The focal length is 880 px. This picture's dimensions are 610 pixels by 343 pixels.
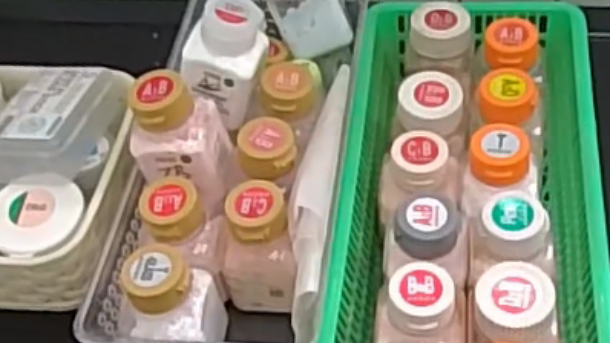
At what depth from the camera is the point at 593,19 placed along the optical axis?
0.59 m

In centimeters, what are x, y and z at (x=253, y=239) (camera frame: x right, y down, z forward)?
(-2.4, 3.3, 42.4)

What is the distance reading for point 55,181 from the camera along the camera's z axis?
48.4 centimetres

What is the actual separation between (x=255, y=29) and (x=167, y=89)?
0.06 metres

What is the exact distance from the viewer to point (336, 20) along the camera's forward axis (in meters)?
0.52

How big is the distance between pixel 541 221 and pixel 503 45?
12.2 cm

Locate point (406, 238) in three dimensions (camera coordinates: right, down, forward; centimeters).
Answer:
(4.8, 3.1, 41.0)

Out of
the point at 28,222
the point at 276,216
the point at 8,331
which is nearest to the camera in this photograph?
the point at 276,216

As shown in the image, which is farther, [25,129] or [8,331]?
[8,331]

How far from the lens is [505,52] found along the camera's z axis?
478 mm

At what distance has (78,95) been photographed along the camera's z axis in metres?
0.49

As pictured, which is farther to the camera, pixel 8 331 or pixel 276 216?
pixel 8 331

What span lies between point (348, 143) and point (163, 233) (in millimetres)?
108

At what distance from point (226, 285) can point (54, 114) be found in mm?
131

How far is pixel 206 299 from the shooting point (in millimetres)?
423

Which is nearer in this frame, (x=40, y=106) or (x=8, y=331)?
(x=40, y=106)

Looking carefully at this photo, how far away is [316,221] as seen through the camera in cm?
41.2

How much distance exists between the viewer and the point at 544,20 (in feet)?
1.74

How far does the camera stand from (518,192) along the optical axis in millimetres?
411

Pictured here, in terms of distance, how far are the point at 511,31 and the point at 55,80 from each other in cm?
26.1

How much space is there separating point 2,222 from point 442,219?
230mm

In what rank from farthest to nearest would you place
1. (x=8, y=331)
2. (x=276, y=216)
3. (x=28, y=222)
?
(x=8, y=331) > (x=28, y=222) > (x=276, y=216)

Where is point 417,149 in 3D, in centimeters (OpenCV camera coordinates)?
(5.7, -1.1, 44.1)
